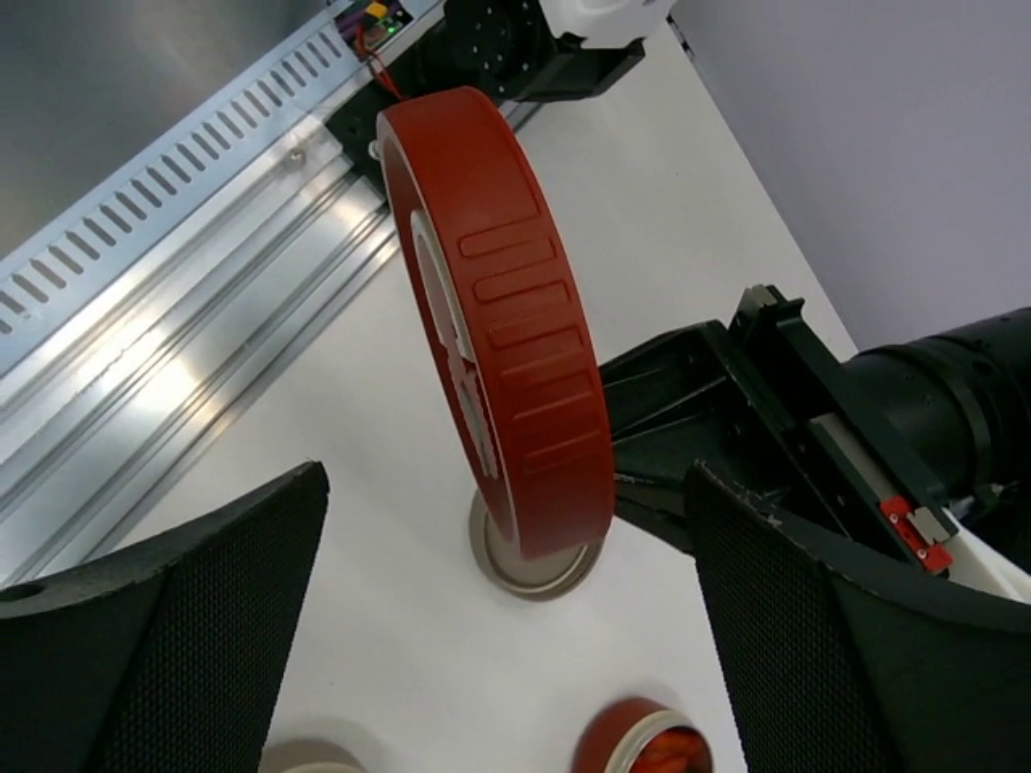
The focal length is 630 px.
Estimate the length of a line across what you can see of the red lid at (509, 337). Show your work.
Physical size ≈ 10.3 cm
Opposite edges: (437, 94), (571, 546)
Size in the image = √((571 − 437)² + (546 − 94)²) = 471 px
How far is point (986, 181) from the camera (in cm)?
57.8
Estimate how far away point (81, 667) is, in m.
0.065
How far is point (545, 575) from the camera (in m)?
0.482
